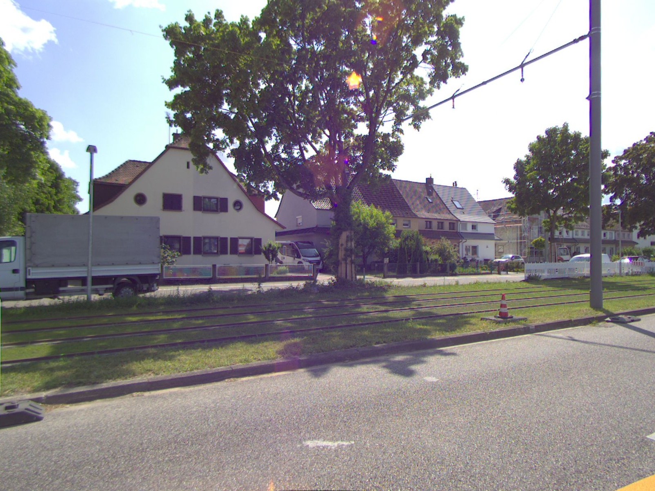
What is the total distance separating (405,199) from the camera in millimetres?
46240

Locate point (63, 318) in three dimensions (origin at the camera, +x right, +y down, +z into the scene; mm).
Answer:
(-6317, 1671, 9557)

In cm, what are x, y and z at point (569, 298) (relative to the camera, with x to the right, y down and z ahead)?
(800, 170, 1340)

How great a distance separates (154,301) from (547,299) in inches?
485

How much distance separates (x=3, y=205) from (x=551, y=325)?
22.1 meters

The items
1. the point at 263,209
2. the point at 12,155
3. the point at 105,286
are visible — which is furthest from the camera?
the point at 263,209

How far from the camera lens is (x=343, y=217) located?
18.3 m

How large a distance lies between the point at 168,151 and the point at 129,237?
15.6 meters

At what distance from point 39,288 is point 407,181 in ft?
140

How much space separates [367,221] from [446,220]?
16.4 m

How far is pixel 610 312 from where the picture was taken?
10139 millimetres

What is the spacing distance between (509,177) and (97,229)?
25331 mm

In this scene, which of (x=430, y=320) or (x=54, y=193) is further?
(x=54, y=193)

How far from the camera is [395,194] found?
151ft

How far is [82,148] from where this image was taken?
12.2m

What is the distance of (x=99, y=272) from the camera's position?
1286 centimetres

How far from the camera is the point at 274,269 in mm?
29805

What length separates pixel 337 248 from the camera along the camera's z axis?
18.3m

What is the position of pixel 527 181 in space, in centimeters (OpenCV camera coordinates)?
(1313, -407, 2668)

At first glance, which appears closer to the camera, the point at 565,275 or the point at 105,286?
the point at 105,286

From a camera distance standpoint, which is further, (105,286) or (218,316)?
(105,286)

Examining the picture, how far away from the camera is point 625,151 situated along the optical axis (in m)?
36.4

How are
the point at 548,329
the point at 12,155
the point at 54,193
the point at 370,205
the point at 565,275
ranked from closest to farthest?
the point at 548,329
the point at 12,155
the point at 565,275
the point at 370,205
the point at 54,193
